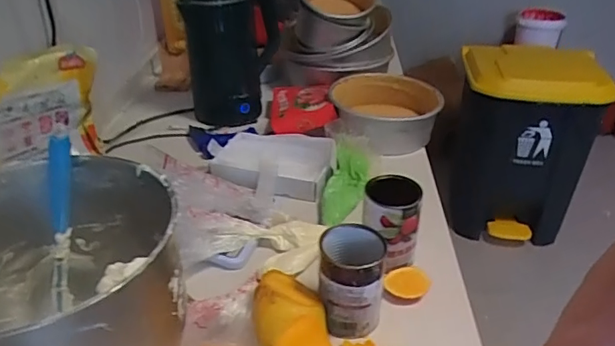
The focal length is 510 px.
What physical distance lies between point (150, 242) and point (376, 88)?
63.7cm

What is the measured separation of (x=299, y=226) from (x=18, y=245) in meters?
0.339

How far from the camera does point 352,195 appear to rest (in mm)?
797

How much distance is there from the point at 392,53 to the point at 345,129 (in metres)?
0.331

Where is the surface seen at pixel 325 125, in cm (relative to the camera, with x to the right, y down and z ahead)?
(3.4, -8.8, 94.5)

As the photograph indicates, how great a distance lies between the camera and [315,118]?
0.948m

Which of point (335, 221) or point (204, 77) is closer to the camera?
point (335, 221)

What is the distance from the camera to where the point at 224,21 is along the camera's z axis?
0.921 metres

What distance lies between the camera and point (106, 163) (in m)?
0.501

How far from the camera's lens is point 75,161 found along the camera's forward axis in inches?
19.79

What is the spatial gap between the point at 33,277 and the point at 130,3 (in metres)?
0.534

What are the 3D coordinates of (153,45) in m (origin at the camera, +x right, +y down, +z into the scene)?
(-0.365, -0.302, 1.199)

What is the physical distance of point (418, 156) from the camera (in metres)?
0.963

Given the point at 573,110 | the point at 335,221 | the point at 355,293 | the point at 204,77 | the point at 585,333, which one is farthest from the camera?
the point at 573,110

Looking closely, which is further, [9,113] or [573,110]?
[573,110]

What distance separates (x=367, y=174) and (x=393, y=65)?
43.2 cm

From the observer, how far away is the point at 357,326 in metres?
0.569

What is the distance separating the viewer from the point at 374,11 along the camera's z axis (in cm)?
111.5

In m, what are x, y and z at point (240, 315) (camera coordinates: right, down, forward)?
(-0.075, 0.161, 0.571)

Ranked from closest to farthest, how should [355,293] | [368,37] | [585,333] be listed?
[585,333] < [355,293] < [368,37]

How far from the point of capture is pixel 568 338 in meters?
0.336

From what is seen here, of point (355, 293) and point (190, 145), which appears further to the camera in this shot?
point (190, 145)

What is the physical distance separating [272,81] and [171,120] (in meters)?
0.308
